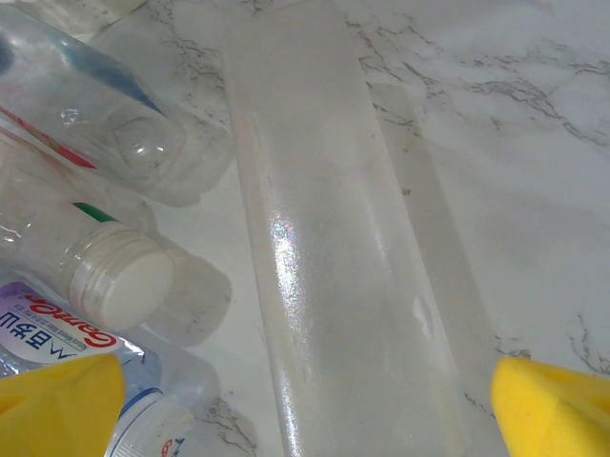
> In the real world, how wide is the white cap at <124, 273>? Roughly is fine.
~4 centimetres.
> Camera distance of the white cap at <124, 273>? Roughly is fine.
~14 centimetres.
